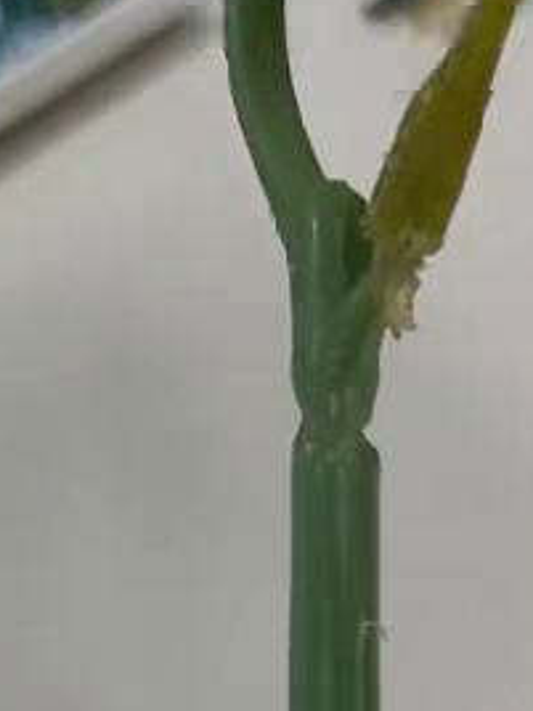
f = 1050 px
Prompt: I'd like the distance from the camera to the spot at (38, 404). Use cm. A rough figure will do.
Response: 47

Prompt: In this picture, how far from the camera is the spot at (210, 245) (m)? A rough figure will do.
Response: 0.50

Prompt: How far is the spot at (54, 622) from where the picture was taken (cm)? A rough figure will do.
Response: 37

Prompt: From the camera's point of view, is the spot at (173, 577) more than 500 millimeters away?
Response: No

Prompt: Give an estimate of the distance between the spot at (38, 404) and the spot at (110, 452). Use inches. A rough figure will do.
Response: 2

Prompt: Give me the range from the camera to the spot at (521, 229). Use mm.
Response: 422

